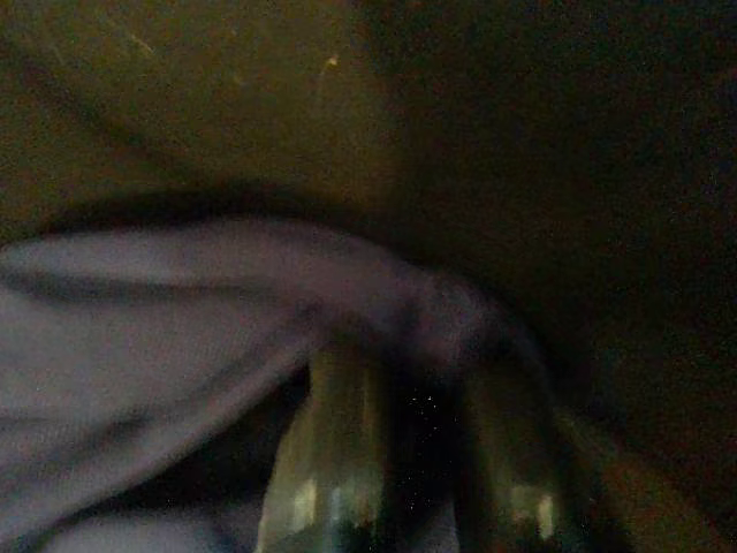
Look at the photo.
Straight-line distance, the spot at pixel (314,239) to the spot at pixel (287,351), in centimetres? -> Somewhere around 1.9 centimeters.
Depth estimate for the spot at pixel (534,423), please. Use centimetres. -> It's 5.9 centimeters away.
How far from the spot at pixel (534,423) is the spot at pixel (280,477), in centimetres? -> Roughly 3.4 centimeters in a straight line.
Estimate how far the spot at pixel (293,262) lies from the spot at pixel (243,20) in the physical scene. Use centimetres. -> Roughly 3.4 centimeters.
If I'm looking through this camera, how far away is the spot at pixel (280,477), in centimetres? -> The spot at pixel (280,477) sits about 6.4 centimeters away.
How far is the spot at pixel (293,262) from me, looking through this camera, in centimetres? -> 7.3 centimeters.
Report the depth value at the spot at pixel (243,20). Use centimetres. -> 6.4 centimeters from the camera.
